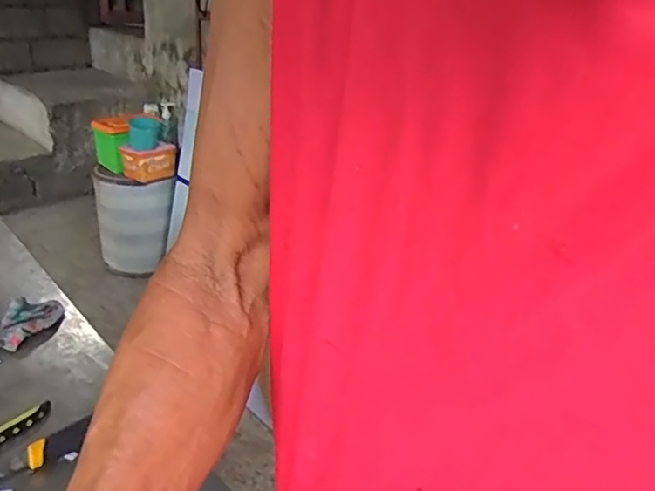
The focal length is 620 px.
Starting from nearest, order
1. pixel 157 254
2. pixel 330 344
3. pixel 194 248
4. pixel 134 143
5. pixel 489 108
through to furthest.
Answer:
pixel 489 108 < pixel 330 344 < pixel 194 248 < pixel 134 143 < pixel 157 254

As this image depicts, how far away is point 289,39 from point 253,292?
0.529 ft

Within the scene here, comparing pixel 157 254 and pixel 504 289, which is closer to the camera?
pixel 504 289

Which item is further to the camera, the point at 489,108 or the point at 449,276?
the point at 449,276

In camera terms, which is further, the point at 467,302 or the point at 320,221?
the point at 320,221

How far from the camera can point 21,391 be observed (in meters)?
0.755

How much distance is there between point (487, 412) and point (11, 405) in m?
0.688

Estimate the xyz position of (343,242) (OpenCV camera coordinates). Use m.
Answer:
(0.006, -0.001, 0.253)

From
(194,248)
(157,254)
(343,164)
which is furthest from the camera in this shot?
(157,254)

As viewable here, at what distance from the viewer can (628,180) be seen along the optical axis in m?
0.166

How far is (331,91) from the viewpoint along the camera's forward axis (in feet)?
0.787

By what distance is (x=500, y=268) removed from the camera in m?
0.197

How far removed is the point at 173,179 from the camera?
2.679 m

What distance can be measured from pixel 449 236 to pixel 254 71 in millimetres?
131

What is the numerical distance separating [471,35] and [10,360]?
0.822m

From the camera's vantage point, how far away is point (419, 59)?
0.201 metres

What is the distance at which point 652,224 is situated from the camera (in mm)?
168

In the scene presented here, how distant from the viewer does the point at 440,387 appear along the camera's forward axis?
9.11 inches

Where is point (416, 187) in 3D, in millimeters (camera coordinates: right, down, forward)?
(30, -20, 218)

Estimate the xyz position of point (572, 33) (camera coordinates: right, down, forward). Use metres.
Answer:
(0.059, -0.051, 0.159)

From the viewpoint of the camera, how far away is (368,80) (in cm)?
22.2

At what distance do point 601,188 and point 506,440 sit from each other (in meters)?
0.095

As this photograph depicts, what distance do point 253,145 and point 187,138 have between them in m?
2.295
